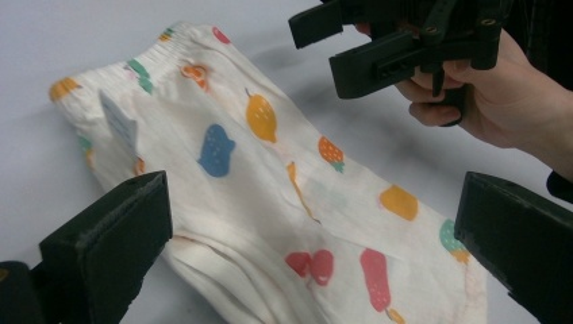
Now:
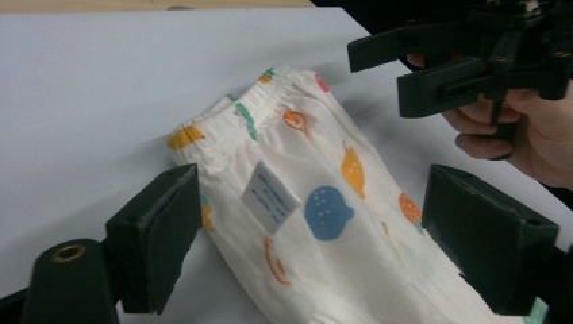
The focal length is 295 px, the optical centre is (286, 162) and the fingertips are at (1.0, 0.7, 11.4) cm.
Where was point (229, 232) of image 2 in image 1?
[105, 168]
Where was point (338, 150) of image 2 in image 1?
[241, 97]
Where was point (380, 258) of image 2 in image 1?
[258, 182]
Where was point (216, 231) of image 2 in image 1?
[97, 170]
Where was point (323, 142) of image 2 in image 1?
[223, 90]
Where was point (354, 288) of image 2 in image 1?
[246, 215]
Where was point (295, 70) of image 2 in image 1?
[192, 26]
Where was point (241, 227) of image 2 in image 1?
[112, 161]
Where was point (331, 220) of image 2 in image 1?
[222, 157]
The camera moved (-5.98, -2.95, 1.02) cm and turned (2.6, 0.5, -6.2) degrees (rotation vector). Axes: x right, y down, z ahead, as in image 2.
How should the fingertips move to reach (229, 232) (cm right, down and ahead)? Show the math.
Match in image 1: (105, 168)
Lens distortion: small
With the camera's turn undone = (105, 168) rotated by (-2.6, -0.5, 6.2) degrees = (101, 162)
Disparity in x = 101 - 229 = -128 px
Pixels from centre = 101 - 286 = -185 px
Depth = (focal length · move right - pixels from centre · move ahead) / disparity = (295 · (-5.98) - (-185) · 1.02) / (-128) = (-1764.1 - (-188.7)) / (-128) = -1575.4 / (-128) = 12.3 cm
Right of the camera = (x - centre x) · depth / focal length = (229 - 286) · 12.3 / 295 = -2.4 cm
Down from the camera = (y - centre y) · depth / focal length = (232 - 162) · 12.3 / 295 = 2.9 cm
Offset = (right, down, depth) - fingertips = (-2.4, 2.9, 12.3) - (1.0, 0.7, 11.4) = (-3.4, 2.2, 0.9) cm
Would closing now pinch that exact spot? no
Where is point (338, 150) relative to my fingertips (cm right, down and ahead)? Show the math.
Match in image 1: (241, 97)
Lens distortion: small
With the camera's turn undone = (241, 97) rotated by (-2.6, -0.5, 6.2) degrees = (245, 106)
Disparity in x = 245 - 338 = -93 px
Pixels from centre = 245 - 286 = -41 px
Depth = (focal length · move right - pixels from centre · move ahead) / disparity = (295 · (-5.98) - (-41) · 1.02) / (-93) = (-1764.1 - (-41.82)) / (-93) = -1722.28 / (-93) = 18.5 cm
Right of the camera = (x - centre x) · depth / focal length = (338 - 286) · 18.5 / 295 = 3.3 cm
Down from the camera = (y - centre y) · depth / focal length = (150 - 162) · 18.5 / 295 = -0.8 cm
Offset = (right, down, depth) - fingertips = (3.3, -0.8, 18.5) - (1.0, 0.7, 11.4) = (2.3, -1.5, 7.1) cm
Would closing now pinch that exact spot? no
